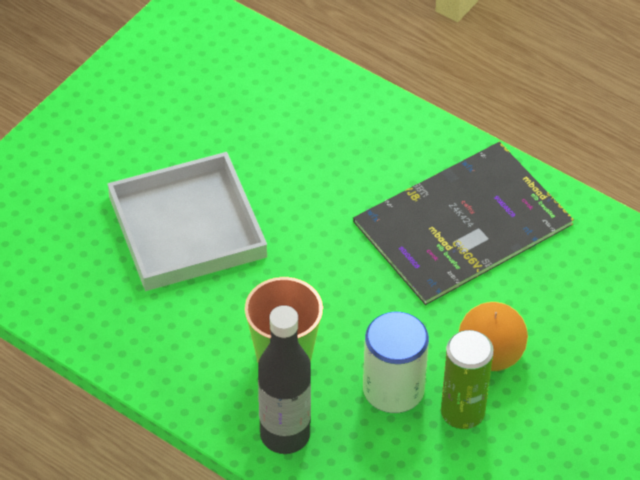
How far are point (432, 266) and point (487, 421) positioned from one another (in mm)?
230

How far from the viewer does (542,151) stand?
3.877 meters

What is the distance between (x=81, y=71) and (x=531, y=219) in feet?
2.119

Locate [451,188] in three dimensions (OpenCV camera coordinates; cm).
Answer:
(16.9, -6.6, 260.1)

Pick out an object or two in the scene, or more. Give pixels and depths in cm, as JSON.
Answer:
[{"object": "book", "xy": [462, 222], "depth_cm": 256.6}]

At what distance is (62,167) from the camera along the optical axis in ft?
8.634

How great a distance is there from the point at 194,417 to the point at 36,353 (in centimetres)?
22.0

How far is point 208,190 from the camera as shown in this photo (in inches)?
102.58

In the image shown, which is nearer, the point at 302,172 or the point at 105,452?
the point at 302,172

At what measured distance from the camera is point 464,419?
2.365 meters

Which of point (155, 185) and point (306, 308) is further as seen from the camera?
point (155, 185)

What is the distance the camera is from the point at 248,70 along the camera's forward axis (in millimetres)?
2740

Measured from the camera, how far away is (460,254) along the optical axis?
2.535 m

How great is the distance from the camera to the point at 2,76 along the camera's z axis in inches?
156.97

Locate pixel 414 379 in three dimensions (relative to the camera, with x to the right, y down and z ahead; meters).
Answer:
(0.110, 0.162, 2.352)

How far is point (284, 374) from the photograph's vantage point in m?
2.245

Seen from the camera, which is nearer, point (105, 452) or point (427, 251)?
point (427, 251)

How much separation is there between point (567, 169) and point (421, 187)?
129.5 centimetres
